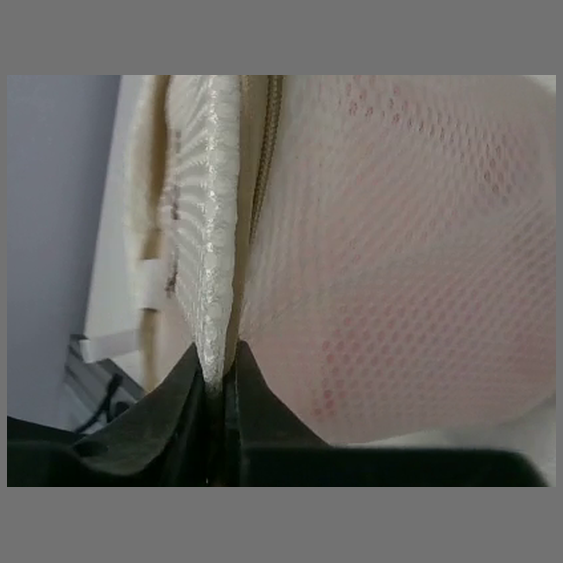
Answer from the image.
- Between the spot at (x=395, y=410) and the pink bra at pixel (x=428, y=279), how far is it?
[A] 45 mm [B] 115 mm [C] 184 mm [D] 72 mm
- A
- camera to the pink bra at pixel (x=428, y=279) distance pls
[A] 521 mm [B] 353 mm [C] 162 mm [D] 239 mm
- C
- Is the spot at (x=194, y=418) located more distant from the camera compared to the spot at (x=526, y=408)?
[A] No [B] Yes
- A
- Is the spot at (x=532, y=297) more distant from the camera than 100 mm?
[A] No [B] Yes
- B
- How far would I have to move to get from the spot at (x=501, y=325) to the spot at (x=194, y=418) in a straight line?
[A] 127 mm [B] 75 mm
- A
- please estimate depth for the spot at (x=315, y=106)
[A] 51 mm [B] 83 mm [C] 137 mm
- C
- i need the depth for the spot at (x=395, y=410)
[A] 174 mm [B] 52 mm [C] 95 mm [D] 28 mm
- A
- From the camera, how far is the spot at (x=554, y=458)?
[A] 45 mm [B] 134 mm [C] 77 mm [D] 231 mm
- D
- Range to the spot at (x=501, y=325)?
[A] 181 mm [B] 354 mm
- A
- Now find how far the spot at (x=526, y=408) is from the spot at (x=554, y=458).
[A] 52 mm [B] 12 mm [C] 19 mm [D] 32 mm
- D
